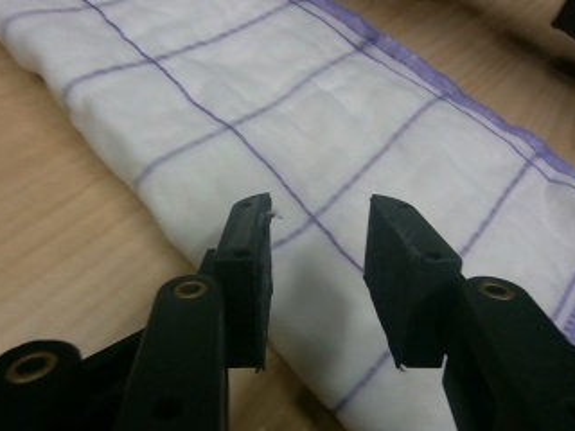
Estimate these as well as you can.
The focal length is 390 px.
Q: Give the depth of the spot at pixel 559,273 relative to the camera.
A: Close to 14.2 centimetres.
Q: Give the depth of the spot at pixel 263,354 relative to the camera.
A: Close to 8.0 centimetres.
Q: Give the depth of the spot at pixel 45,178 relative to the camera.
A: Close to 13.7 centimetres.
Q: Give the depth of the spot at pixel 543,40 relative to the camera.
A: Close to 22.1 centimetres.
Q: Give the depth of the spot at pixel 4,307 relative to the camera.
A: Close to 11.3 centimetres.
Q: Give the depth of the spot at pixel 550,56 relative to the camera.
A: Close to 21.4 centimetres.
